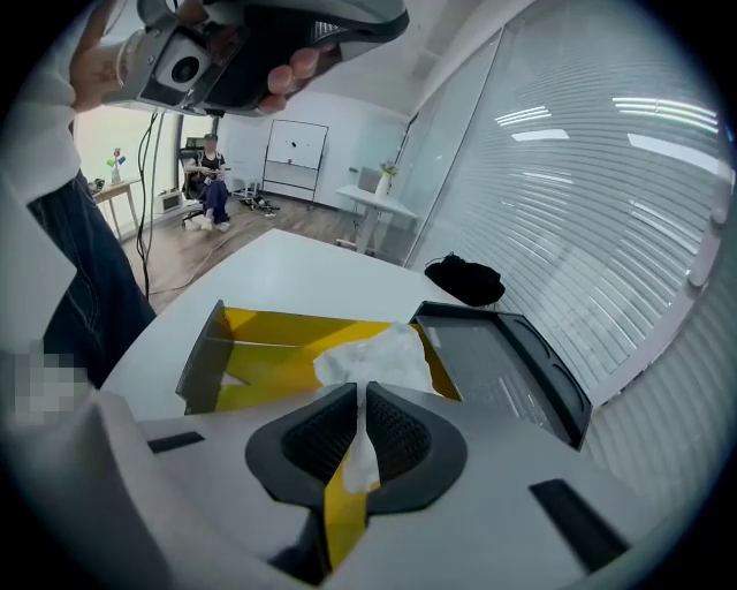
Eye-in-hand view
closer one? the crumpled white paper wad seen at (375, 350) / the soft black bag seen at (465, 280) the crumpled white paper wad
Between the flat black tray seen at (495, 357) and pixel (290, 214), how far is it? 3220 mm
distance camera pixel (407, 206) 1464 mm
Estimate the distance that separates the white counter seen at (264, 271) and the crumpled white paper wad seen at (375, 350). 225 mm
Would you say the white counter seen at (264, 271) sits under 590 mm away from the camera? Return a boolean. true
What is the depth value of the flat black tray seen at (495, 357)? 164 mm
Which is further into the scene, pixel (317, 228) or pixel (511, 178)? pixel (317, 228)
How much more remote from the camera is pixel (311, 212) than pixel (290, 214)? 418 mm
